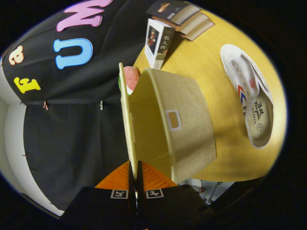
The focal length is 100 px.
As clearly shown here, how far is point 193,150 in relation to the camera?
18.7cm

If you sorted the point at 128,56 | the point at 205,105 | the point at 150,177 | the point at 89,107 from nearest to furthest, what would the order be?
1. the point at 150,177
2. the point at 205,105
3. the point at 128,56
4. the point at 89,107

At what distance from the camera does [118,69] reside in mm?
753

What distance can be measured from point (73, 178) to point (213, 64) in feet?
4.280

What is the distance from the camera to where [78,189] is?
0.549 meters

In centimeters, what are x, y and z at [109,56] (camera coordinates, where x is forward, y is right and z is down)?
(60.0, -30.0, -49.6)

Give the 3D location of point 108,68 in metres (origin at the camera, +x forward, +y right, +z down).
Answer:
(0.703, -0.342, -0.441)

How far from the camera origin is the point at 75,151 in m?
0.724

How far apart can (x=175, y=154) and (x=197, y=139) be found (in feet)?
0.230

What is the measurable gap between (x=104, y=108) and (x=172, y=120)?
1008 millimetres

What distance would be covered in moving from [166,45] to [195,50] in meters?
0.102

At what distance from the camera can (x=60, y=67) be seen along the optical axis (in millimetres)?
482

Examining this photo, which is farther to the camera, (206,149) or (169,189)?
(206,149)

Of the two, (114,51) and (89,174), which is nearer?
(114,51)

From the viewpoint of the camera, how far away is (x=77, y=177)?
61.7cm

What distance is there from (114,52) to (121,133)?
832 millimetres

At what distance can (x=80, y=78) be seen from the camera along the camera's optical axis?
2.263 feet

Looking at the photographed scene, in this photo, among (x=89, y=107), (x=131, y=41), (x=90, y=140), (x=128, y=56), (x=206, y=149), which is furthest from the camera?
(x=89, y=107)

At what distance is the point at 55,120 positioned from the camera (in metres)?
0.731

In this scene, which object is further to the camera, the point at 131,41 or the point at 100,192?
the point at 131,41

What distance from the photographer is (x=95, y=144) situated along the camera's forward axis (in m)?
0.842

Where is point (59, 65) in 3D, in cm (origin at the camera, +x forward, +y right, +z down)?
(45.2, -67.5, -45.5)

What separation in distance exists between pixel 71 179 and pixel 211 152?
114.6 cm
